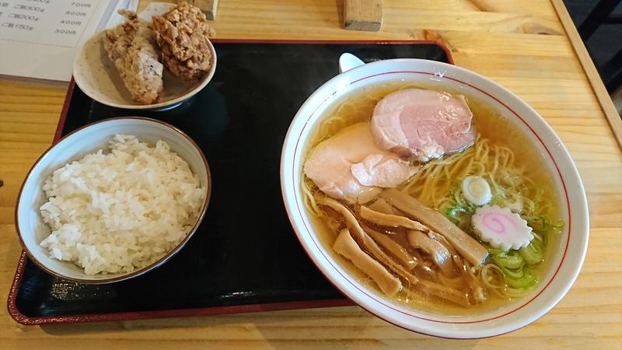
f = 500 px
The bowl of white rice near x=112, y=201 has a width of 6 inches.
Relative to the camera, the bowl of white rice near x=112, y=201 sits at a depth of 14 inches.
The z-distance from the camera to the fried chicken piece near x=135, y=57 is 15 inches.
